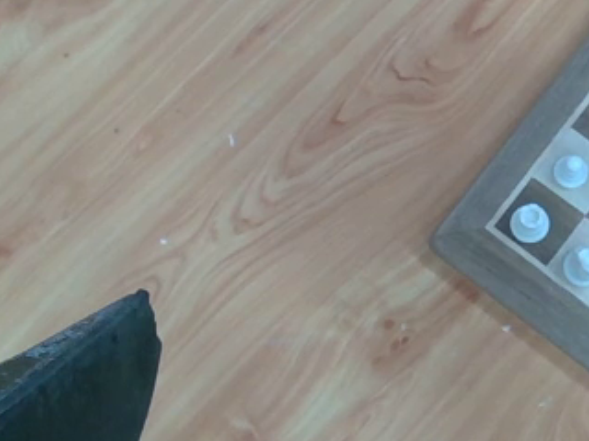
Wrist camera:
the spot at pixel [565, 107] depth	0.37 metres
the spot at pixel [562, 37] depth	0.40 metres
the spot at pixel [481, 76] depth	0.41 metres
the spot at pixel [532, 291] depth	0.36 metres
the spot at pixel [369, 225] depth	0.41 metres
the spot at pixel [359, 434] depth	0.39 metres
